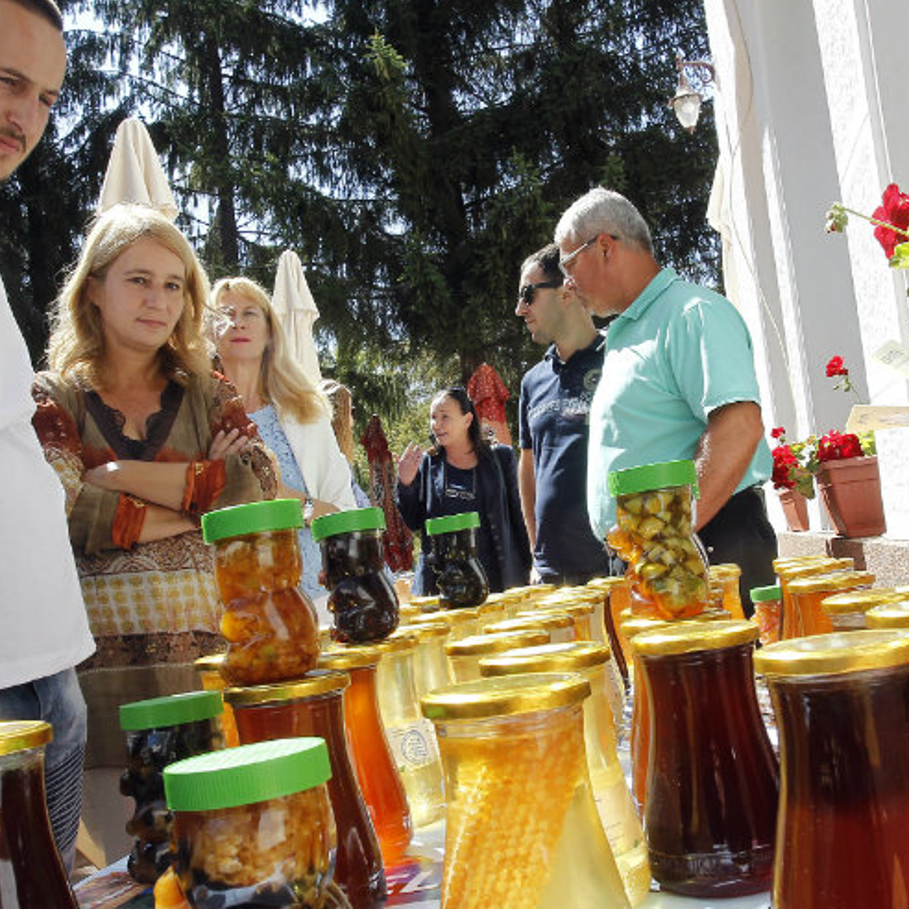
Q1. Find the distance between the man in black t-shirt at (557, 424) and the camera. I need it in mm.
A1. Around 2943 mm.

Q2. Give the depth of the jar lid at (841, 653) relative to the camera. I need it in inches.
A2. Around 26.4 in.

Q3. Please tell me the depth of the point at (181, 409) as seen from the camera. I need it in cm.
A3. Around 186.7 cm.

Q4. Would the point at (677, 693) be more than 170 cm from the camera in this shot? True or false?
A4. False.

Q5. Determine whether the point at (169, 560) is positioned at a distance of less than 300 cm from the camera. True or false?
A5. True.

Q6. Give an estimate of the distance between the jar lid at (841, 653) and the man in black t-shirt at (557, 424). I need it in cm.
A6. Around 227.7 cm.

